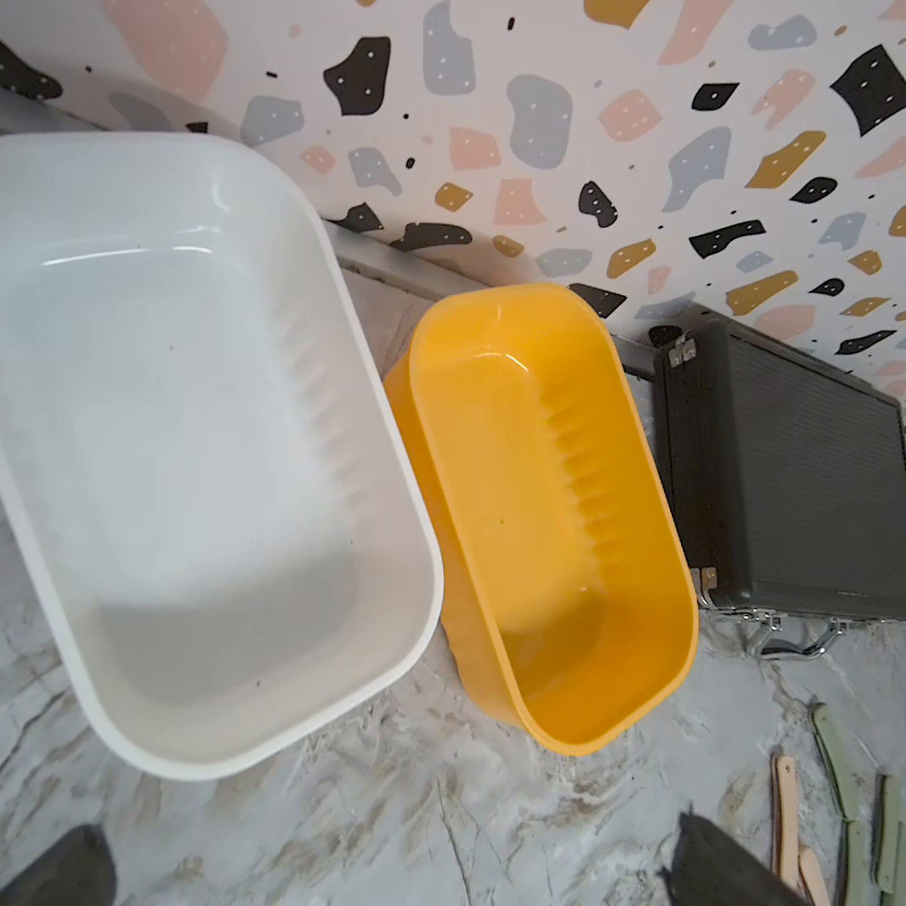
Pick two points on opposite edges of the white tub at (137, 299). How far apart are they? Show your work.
Real size ≈ 16.1 cm
Edges: (1, 497), (370, 359)
Size in the image = √((370 - 1)² + (497 - 359)²) = 394 px
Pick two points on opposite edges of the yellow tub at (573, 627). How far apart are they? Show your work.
Real size ≈ 24.1 cm
Edges: (477, 292), (608, 741)
Size in the image = √((608 - 477)² + (741 - 292)²) = 468 px
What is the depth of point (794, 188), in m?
0.341
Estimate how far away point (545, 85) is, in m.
0.277
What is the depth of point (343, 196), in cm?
35.1
